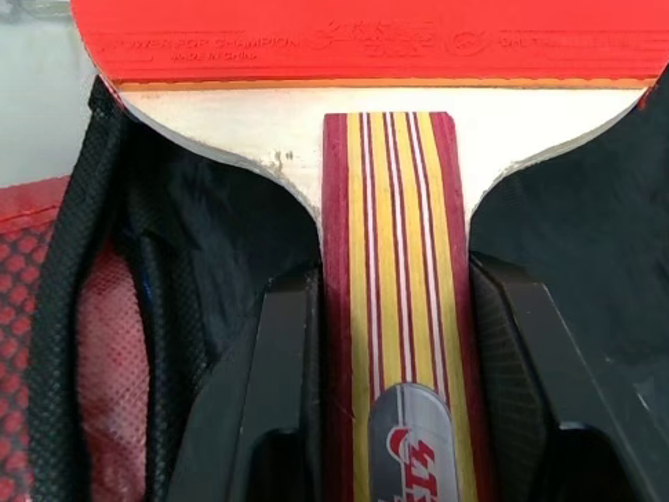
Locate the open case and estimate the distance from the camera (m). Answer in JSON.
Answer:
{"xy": [621, 243], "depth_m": 0.143}

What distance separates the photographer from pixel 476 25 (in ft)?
0.369

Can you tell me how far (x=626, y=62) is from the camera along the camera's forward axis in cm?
11.3

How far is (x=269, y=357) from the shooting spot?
0.066m

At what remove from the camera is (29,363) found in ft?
0.330

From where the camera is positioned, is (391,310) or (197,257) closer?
(391,310)

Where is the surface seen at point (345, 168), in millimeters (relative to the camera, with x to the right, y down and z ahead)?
(2, -15, 97)

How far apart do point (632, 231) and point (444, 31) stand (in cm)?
7.7

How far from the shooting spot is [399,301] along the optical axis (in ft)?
0.271

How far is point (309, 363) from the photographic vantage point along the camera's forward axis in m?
0.067

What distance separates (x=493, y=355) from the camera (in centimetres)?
7.5

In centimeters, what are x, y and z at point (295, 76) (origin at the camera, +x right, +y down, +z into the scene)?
(-0.8, -3.5, 10.9)

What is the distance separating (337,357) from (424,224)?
26 mm

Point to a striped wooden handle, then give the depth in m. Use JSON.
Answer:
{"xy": [400, 313], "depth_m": 0.082}

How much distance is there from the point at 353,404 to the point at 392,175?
0.040 meters

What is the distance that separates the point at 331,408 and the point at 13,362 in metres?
0.064

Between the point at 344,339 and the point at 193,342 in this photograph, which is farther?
the point at 193,342

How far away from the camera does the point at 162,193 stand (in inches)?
4.98
